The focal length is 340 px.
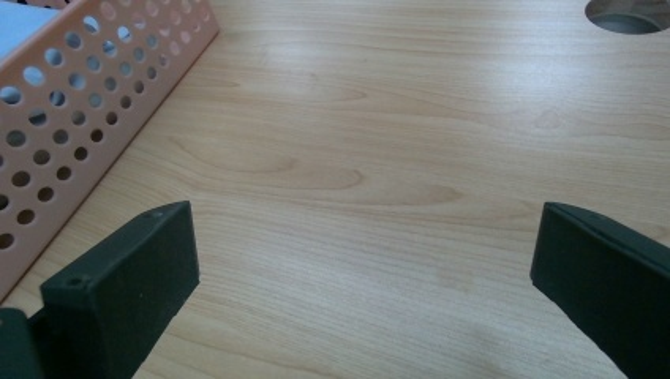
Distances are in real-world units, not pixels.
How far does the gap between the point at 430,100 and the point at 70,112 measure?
0.209 metres

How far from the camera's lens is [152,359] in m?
0.153

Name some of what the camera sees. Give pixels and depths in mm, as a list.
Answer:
- side wall (71,119): 198 mm

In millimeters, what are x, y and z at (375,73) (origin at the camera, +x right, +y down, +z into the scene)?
(28, -79, 230)

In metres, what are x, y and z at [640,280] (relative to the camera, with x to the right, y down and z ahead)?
(0.055, 0.016, 0.061)

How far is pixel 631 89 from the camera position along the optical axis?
18.4cm

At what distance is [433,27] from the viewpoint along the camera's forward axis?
245 mm

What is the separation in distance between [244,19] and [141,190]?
0.592ft

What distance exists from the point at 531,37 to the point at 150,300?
0.256 m

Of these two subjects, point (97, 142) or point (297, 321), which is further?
point (97, 142)

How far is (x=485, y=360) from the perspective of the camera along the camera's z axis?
12.9 centimetres

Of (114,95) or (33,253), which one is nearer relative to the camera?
(33,253)

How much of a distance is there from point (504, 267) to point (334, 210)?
0.083 metres

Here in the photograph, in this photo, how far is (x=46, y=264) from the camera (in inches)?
7.58

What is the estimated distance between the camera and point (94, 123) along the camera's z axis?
0.208m

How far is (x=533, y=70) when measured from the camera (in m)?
0.205

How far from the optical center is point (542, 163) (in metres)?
0.170

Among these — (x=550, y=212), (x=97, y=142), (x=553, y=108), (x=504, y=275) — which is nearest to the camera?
(x=550, y=212)
